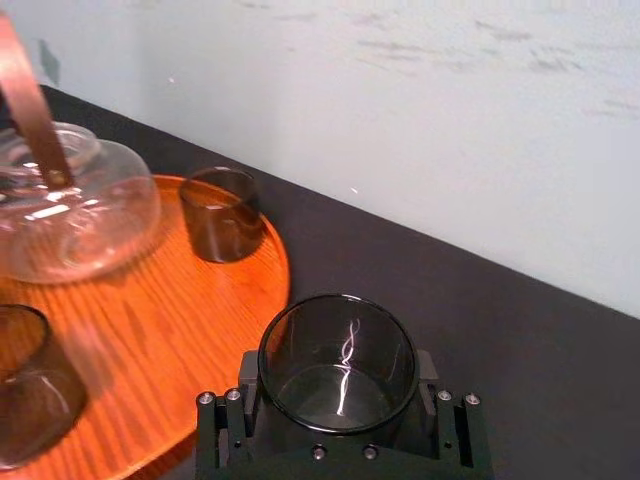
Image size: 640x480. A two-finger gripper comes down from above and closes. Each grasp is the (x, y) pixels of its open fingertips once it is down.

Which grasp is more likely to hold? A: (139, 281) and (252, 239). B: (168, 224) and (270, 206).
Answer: B

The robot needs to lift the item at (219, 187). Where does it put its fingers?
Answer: [[177, 237], [268, 201]]

